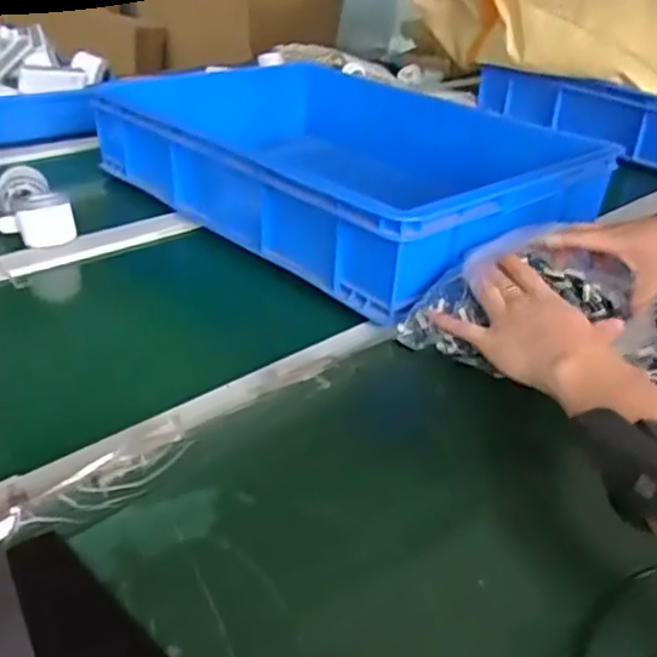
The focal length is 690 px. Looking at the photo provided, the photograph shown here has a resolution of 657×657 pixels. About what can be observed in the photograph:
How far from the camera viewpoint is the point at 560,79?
122.0 cm

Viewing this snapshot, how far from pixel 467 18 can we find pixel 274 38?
1092mm

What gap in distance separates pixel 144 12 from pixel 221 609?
2343 mm

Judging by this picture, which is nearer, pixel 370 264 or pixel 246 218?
pixel 370 264

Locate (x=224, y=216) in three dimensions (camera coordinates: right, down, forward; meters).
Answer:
(-0.121, -0.131, 0.807)

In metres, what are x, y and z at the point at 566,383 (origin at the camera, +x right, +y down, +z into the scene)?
(0.167, 0.039, 0.484)

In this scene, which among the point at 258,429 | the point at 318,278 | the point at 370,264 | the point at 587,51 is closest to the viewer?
the point at 258,429

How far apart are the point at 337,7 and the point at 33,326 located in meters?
1.899

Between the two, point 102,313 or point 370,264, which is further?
point 102,313

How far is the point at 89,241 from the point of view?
787 mm

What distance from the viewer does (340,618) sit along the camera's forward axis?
406 mm

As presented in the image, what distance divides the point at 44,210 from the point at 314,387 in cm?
40.4

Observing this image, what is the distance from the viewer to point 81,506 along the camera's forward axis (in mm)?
453

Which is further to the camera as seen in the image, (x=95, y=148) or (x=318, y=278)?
(x=95, y=148)

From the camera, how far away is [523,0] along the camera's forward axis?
1207 millimetres

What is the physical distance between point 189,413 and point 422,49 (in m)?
1.492

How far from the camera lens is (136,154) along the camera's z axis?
903mm

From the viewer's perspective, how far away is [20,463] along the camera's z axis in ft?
2.243

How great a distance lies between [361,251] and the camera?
653mm

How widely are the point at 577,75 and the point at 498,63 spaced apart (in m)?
0.185

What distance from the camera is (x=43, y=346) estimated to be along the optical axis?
76.3 centimetres

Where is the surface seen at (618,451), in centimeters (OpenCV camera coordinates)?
(16.7, 7.1, 39.9)

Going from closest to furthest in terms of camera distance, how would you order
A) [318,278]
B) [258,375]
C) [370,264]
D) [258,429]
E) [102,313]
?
[258,429]
[258,375]
[370,264]
[318,278]
[102,313]
